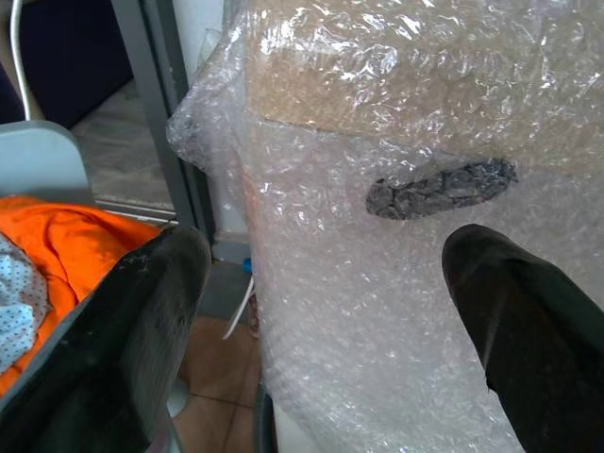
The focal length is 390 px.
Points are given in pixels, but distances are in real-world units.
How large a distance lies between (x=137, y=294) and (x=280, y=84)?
107 mm

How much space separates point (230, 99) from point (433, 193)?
93 mm

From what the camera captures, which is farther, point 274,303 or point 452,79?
point 274,303

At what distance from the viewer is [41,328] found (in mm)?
338

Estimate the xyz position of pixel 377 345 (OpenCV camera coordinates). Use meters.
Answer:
(0.039, 0.063, 0.202)

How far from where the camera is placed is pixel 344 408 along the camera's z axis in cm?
24.4

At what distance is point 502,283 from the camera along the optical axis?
0.246 feet

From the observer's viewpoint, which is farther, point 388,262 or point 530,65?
point 388,262

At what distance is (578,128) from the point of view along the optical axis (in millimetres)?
123

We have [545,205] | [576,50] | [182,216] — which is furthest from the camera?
[182,216]

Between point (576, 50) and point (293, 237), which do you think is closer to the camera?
point (576, 50)

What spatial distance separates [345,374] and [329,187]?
0.123 metres

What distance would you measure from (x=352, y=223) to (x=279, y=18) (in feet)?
0.276

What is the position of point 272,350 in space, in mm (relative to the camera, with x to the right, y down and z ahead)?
(-22, 86, 265)

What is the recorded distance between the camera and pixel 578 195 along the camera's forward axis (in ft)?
0.438

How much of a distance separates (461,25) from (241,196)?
5.00 inches

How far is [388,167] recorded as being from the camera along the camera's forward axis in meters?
0.147

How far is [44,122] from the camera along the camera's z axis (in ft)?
1.342

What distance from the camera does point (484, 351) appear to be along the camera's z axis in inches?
3.25

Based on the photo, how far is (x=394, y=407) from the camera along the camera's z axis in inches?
8.88

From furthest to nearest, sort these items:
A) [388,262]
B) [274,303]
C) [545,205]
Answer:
[274,303], [388,262], [545,205]

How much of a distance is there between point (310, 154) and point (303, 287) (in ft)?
0.250

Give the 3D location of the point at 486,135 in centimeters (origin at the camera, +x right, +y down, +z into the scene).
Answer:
(6.3, -3.1, 13.1)
